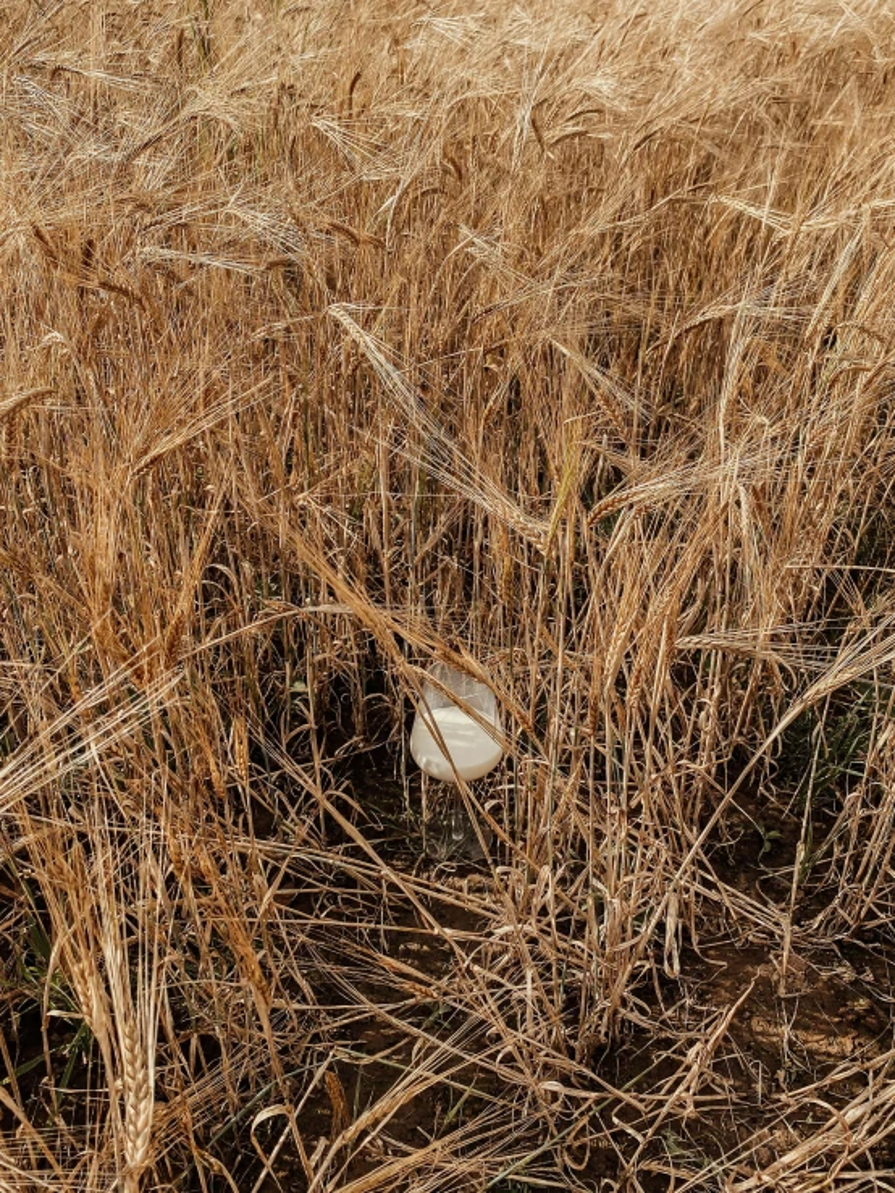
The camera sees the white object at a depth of 1.48 meters.
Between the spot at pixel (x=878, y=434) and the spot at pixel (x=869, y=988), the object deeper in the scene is the spot at pixel (x=878, y=434).
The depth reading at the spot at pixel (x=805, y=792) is 1.62 meters.
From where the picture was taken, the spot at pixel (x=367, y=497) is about 1.66 meters away.
